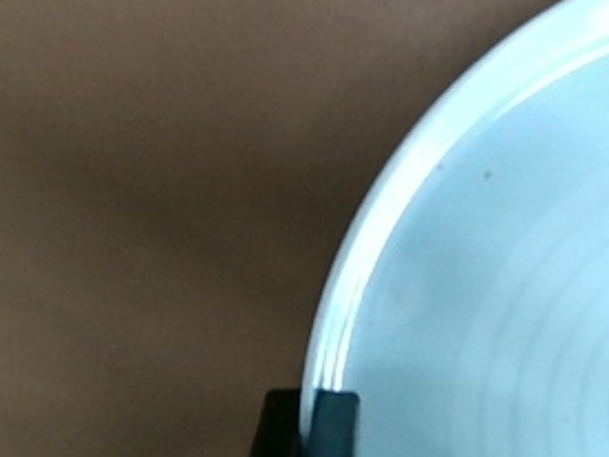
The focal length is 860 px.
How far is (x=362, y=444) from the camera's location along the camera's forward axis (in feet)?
0.573

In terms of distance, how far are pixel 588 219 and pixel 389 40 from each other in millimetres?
55

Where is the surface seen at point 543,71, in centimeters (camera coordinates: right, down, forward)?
(4.7, -3.1, 16.3)

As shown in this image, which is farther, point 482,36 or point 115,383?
point 115,383

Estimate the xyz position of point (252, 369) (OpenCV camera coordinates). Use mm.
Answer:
(-11, 31, 193)

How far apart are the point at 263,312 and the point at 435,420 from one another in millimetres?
43

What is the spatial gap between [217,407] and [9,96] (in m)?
0.081

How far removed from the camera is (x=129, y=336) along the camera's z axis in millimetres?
193

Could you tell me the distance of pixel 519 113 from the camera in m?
0.165

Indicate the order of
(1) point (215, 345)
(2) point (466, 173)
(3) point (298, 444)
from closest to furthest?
1. (3) point (298, 444)
2. (2) point (466, 173)
3. (1) point (215, 345)

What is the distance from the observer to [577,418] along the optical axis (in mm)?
182

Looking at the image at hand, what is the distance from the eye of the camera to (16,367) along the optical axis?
0.643ft

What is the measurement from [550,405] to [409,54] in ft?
0.261

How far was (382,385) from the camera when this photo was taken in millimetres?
175

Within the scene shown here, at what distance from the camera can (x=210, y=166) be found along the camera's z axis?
0.598ft

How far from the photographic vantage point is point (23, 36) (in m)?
0.178

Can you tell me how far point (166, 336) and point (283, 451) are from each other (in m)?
0.059

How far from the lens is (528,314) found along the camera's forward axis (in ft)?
0.580

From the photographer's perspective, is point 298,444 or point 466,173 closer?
point 298,444

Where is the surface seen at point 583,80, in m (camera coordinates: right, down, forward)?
(0.055, -0.029, 0.164)

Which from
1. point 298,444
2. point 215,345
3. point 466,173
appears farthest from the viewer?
point 215,345

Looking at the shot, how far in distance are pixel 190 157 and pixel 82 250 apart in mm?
31

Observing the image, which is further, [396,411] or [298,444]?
[396,411]
